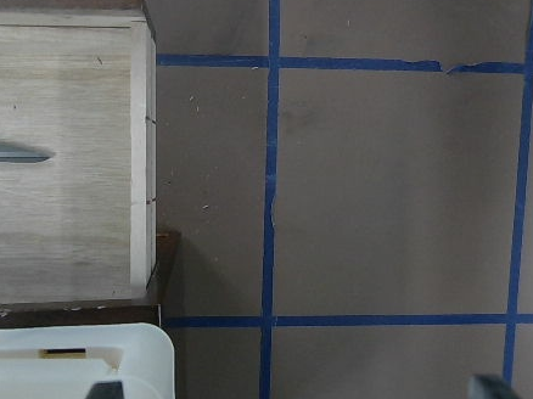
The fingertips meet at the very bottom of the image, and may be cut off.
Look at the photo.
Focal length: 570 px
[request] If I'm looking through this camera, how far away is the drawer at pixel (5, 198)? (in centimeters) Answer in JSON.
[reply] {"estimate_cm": 37.7}
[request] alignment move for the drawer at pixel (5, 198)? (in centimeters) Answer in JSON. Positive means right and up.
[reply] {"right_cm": -17.7, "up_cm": 2.8}
